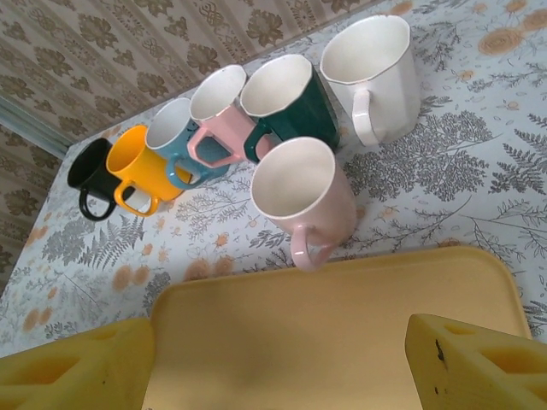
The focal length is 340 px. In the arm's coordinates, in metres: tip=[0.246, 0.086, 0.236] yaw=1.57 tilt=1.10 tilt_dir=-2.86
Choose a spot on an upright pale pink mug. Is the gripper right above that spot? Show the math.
Upright pale pink mug: pixel (305, 198)
Spot straight below the gripper: (419, 388)
Gap right in the picture ≈ -0.064 m
Gap up in the picture ≈ 0.174 m
Picture right, in the arm's axes = (cos(yaw), sin(yaw)) = (cos(1.57), sin(1.57)) = (0.001, 1.000)
Picture up, in the arm's axes = (-sin(yaw), cos(yaw)) = (-1.000, 0.001)
Move = gap right * picture right + gap up * picture up = -0.064 * (0.001, 1.000) + 0.174 * (-1.000, 0.001) = (-0.174, -0.064) m
Goal = tip + move = (0.246, 0.086) + (-0.174, -0.064) = (0.072, 0.022) m
Length of the move = sqrt((-0.174)^2 + (-0.064)^2) = 0.185 m
Lined up (within 0.02 m)? 0.185 >= 0.02, so no
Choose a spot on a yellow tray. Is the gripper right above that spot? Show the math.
Yellow tray: pixel (333, 333)
Spot straight below the gripper: (419, 388)
Gap right in the picture ≈ -0.063 m
Gap up in the picture ≈ 0.048 m
Picture right, in the arm's axes = (cos(yaw), sin(yaw)) = (cos(1.57), sin(1.57)) = (0.001, 1.000)
Picture up, in the arm's axes = (-sin(yaw), cos(yaw)) = (-1.000, 0.001)
Move = gap right * picture right + gap up * picture up = -0.063 * (0.001, 1.000) + 0.048 * (-1.000, 0.001) = (-0.048, -0.063) m
Goal = tip + move = (0.246, 0.086) + (-0.048, -0.063) = (0.198, 0.023) m
Length of the move = sqrt((-0.048)^2 + (-0.063)^2) = 0.079 m
Lined up (within 0.02 m)? 0.079 >= 0.02, so no
